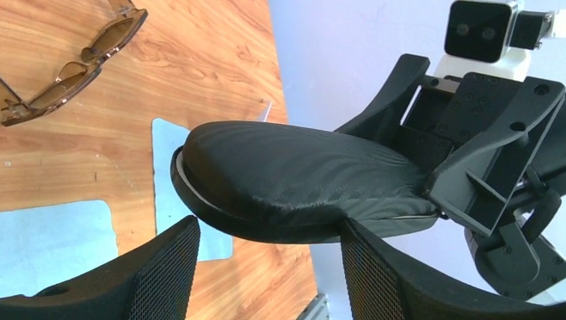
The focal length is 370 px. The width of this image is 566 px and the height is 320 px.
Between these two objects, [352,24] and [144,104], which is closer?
[144,104]

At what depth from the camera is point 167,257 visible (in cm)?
10.4

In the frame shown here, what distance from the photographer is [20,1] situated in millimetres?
246

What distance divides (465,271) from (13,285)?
0.677 meters

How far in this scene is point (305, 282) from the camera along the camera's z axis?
0.658 m

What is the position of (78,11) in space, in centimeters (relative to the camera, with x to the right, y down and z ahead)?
(-16.2, -11.7, 29.1)

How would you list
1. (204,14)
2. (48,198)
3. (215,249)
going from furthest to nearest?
1. (204,14)
2. (215,249)
3. (48,198)

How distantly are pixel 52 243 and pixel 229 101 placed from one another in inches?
12.50

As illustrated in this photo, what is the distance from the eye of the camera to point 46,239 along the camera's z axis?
228 mm

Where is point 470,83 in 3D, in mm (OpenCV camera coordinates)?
(130, -53, 264)

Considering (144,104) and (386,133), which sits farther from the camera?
(144,104)

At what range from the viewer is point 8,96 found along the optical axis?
0.194m

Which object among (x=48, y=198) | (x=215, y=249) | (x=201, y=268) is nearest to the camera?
(x=48, y=198)

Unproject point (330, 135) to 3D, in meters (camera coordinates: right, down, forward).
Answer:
(0.025, -0.013, 0.195)

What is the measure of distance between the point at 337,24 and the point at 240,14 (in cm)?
23.4

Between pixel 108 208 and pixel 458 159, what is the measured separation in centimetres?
24.4

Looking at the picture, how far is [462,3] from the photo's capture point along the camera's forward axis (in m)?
0.270

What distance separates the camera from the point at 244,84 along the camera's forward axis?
567mm

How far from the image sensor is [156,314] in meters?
0.093

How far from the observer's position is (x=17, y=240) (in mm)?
211

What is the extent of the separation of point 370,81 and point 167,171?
494 mm

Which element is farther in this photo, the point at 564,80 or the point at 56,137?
the point at 564,80

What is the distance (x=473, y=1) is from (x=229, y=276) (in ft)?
1.150
